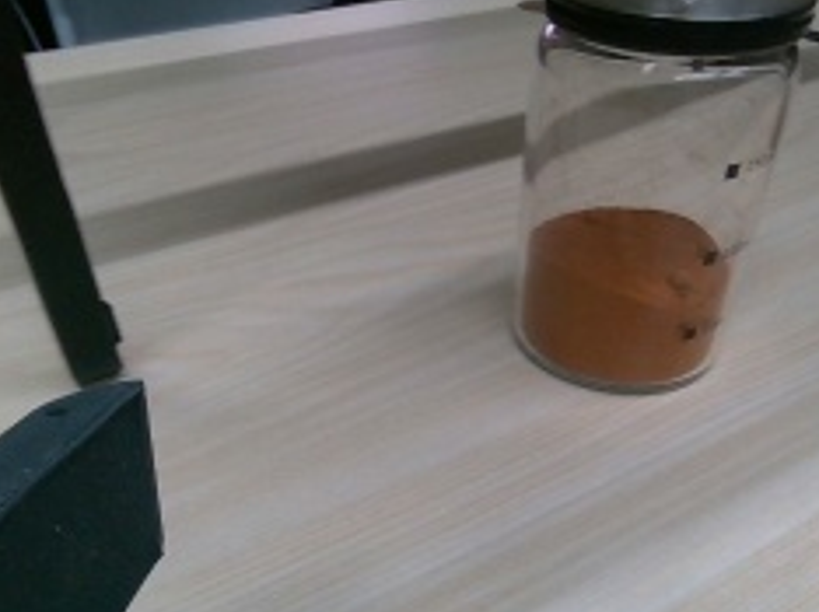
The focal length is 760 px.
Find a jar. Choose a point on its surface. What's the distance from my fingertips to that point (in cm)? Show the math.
Where the fingertips would meet: pixel (492, 429), depth ~ 11.4 cm
Jar: pixel (659, 89), depth ~ 17.2 cm
Forward = object depth - fingertip depth = 17.2 - 11.4 = 5.8 cm
Right of the fingertips ~ 4.3 cm
Down from the fingertips ~ -7.3 cm
Total distance = sqrt(forward**2 + right**2 + down**2) = sqrt(5.8**2 + 4.3**2 + (-7.3)**2) = 10.3 cm
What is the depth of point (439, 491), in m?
0.190
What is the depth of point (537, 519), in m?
0.183
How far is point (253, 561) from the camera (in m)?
0.172
